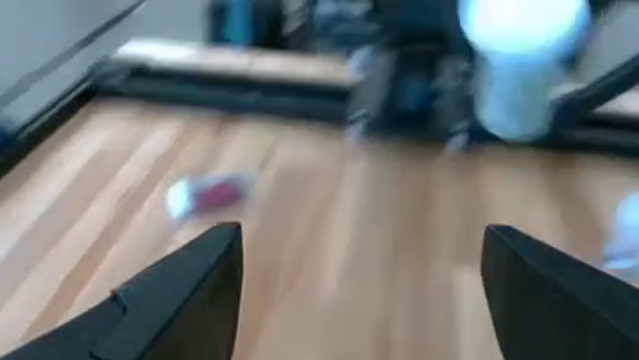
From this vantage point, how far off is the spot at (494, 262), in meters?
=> 0.102 meters
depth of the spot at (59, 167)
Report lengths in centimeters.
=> 54.5 centimeters
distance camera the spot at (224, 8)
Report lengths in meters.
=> 2.021 meters
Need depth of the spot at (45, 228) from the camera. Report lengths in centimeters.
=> 47.2 centimeters
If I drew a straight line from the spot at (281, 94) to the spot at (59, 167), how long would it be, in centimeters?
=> 25.2 centimeters
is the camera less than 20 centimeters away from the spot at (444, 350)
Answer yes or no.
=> no
